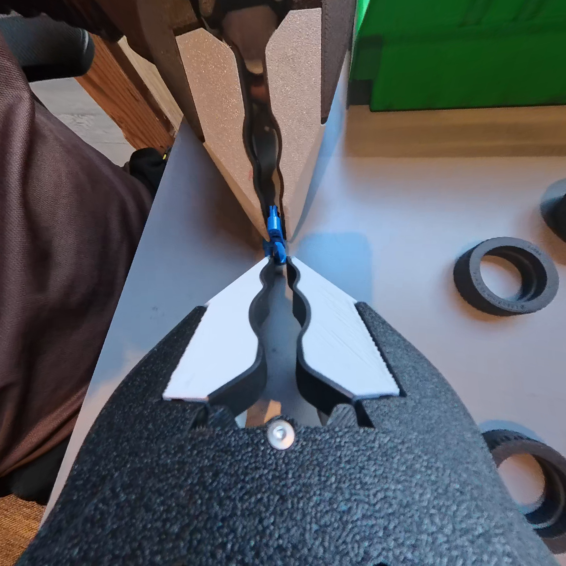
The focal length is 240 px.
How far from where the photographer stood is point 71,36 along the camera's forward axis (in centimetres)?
28.8

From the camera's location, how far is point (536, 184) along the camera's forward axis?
14.9 cm

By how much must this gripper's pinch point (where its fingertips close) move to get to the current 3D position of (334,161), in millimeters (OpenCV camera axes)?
(38, -75, 21)

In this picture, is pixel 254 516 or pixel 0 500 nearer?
pixel 254 516

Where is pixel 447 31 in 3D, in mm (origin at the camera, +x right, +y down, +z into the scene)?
(86, -132, 124)

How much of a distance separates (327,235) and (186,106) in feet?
0.341

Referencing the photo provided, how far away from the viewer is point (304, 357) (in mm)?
74

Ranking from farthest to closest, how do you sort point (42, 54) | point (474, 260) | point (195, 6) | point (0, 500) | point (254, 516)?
point (0, 500) → point (42, 54) → point (474, 260) → point (195, 6) → point (254, 516)

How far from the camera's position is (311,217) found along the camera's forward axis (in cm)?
16.5

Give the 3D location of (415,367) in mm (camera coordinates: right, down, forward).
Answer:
(40, 25, 71)

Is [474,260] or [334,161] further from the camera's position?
[334,161]

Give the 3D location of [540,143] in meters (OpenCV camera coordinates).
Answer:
(0.168, -0.091, 0.154)

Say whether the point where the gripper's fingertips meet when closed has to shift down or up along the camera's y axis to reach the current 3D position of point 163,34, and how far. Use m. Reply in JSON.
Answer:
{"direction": "up", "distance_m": 0.095}

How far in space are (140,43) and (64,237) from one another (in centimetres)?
18.0

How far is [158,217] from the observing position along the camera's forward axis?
0.599 feet

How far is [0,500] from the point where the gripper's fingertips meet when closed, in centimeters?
141.7

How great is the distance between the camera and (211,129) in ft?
0.390

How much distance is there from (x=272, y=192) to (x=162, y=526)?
0.173 metres

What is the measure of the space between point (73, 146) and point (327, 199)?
0.221 meters

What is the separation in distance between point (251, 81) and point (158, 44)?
0.056 meters

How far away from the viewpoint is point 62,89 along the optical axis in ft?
4.170

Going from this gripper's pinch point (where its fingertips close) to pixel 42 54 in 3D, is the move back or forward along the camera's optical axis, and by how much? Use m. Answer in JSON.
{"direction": "forward", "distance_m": 0.131}

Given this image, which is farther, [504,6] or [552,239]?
[552,239]

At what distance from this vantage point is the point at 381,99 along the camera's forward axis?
0.546ft

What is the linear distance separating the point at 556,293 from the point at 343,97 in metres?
0.188

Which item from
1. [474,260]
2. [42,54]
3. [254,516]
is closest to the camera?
[254,516]

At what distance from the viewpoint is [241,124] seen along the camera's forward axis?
11.7 cm
